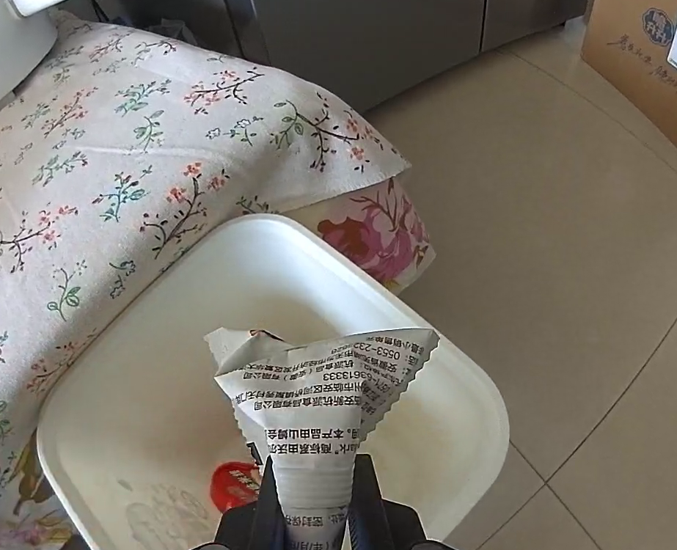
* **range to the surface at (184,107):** 0.286 metres
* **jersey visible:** nope
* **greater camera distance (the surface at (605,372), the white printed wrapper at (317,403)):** the surface at (605,372)
